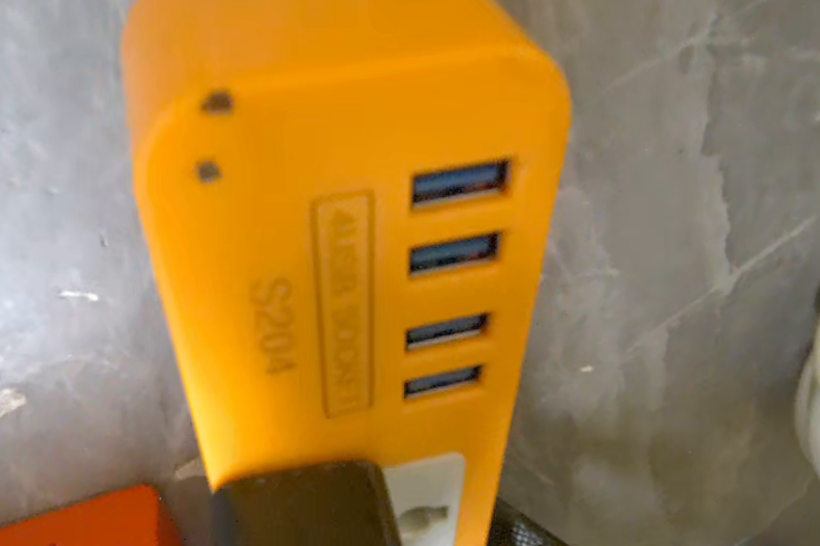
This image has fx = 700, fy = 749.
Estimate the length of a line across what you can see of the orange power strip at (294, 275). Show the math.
True size ≈ 4.8 cm
Opposite edges: (157, 289), (544, 251)
Size in the image = sqrt((544 - 157)^2 + (289 - 251)^2) = 389 px
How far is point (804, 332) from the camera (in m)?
0.181
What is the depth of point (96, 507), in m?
0.156
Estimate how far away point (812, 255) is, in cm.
16.7
